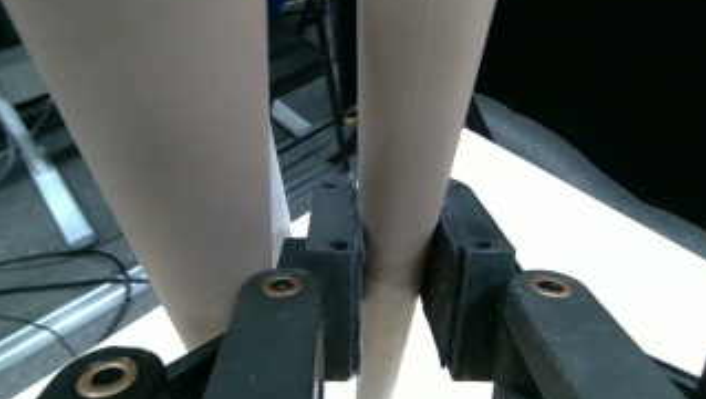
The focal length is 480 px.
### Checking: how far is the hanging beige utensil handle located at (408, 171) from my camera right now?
About 3.2 in.

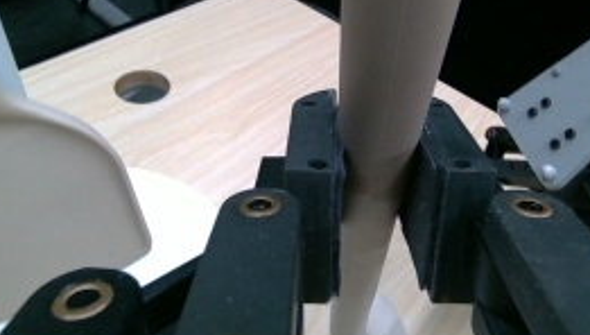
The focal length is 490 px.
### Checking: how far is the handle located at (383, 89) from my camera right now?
About 3.1 in.

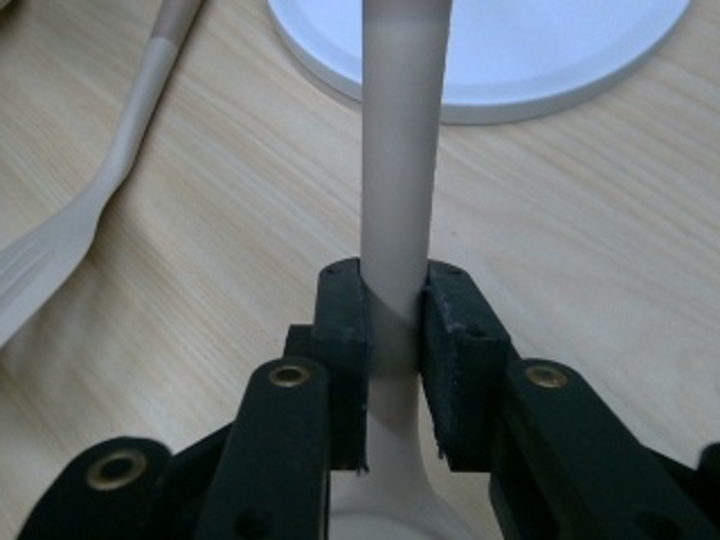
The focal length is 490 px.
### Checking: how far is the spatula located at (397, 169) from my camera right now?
About 3.2 in.

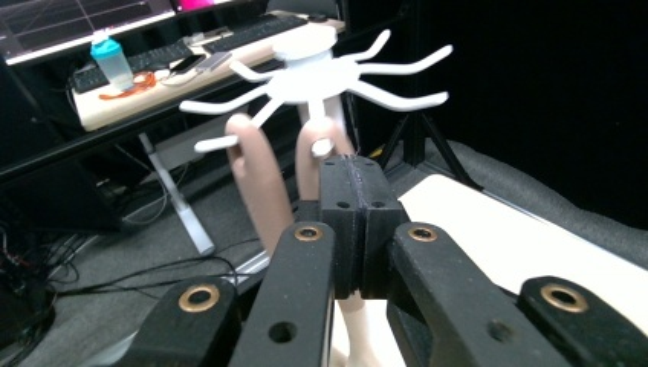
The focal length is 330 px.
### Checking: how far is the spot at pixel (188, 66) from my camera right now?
About 47.7 in.

